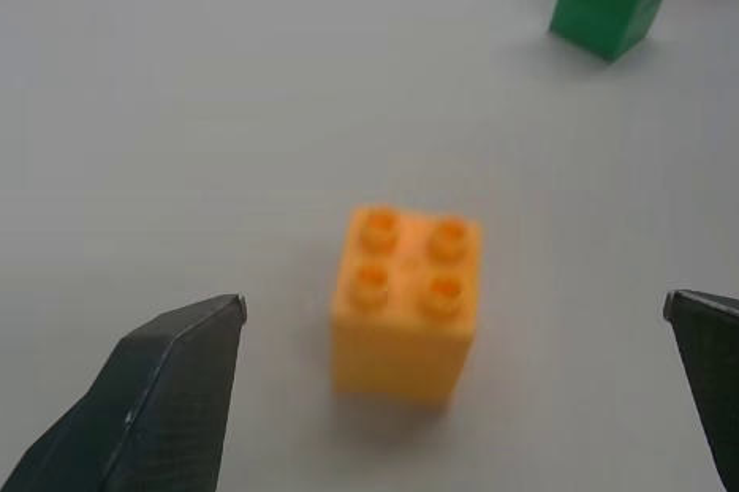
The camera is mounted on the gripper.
Q1. Need to know how long the orange-yellow cube is before moving on.
A1. around 43 millimetres

Q2. how wide would u say the orange-yellow cube is
A2. Just about 30 millimetres.

